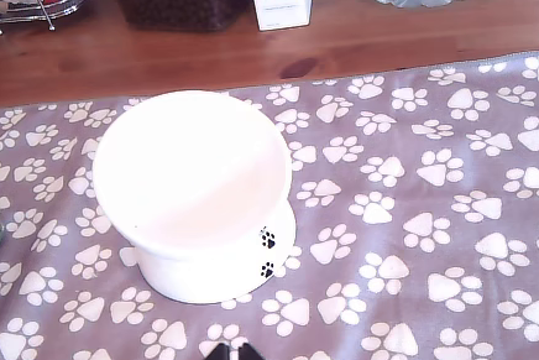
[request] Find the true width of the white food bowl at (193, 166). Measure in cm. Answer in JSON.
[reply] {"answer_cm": 12.4}
